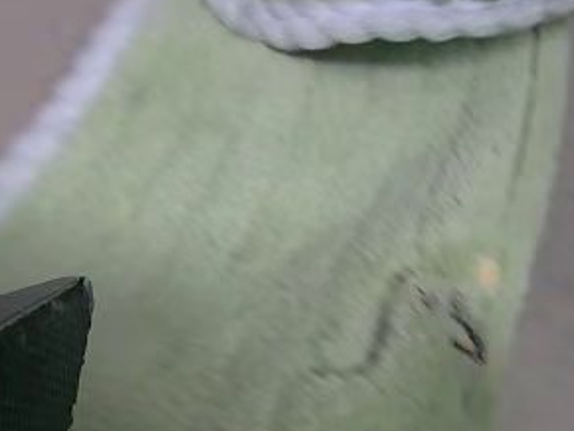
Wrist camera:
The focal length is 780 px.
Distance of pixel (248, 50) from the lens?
~20.0 centimetres

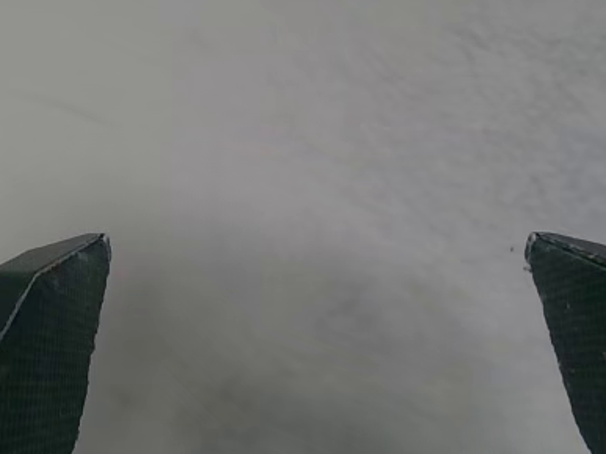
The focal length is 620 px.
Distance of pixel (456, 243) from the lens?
~17.1 centimetres

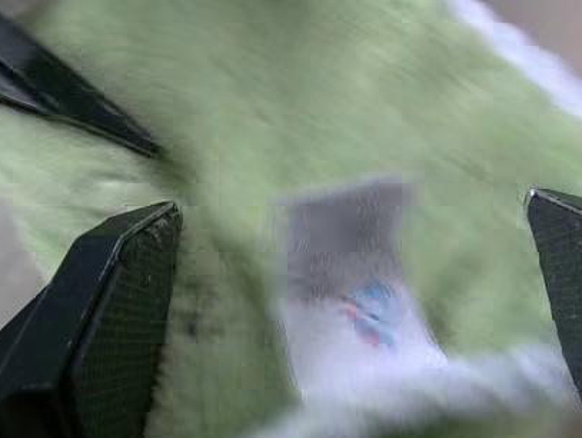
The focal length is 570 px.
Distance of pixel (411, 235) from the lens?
~11.5 centimetres

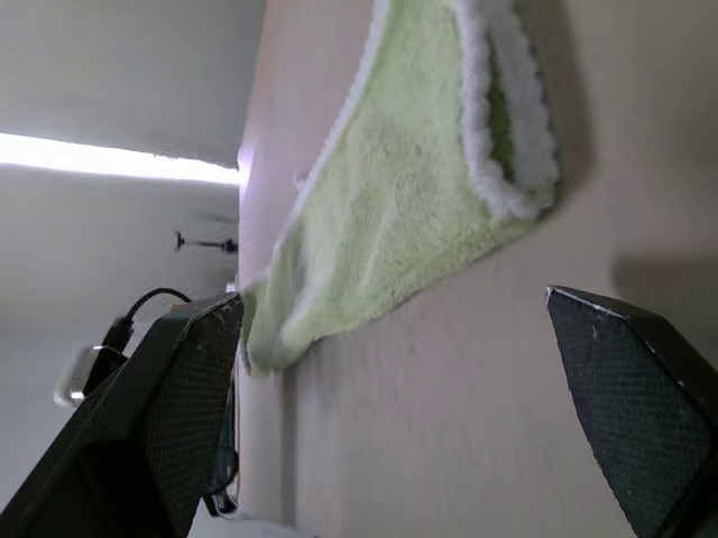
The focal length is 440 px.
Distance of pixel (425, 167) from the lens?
~15.1 centimetres

